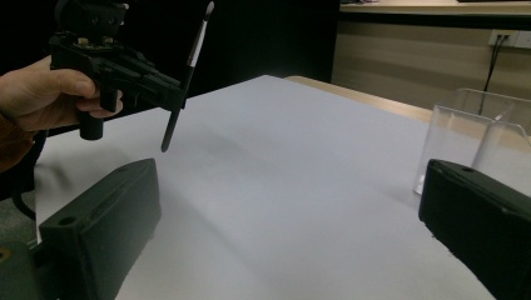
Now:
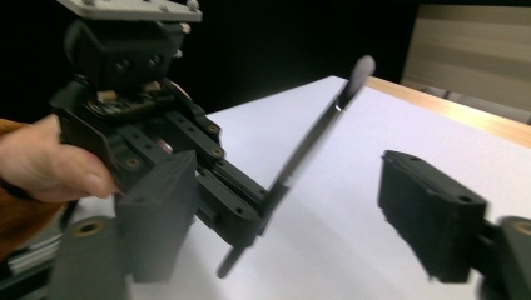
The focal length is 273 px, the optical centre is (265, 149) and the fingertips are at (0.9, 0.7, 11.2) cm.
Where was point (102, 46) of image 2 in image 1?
[83, 7]
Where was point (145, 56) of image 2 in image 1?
[108, 17]
